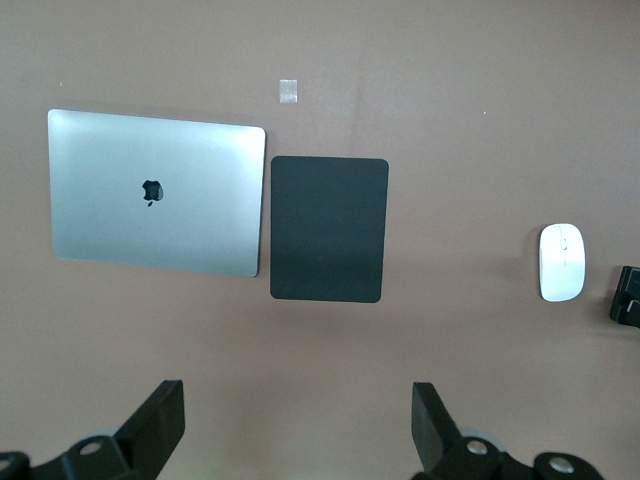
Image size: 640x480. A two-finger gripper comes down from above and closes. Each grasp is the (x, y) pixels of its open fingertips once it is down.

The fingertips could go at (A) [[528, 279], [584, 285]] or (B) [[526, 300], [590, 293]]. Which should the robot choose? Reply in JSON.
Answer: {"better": "A", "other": "slips"}

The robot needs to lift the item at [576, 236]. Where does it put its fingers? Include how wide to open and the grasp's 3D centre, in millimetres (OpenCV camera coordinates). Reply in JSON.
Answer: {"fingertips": [[529, 265], [586, 259]], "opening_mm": 79, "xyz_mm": [332, 25, 544]}

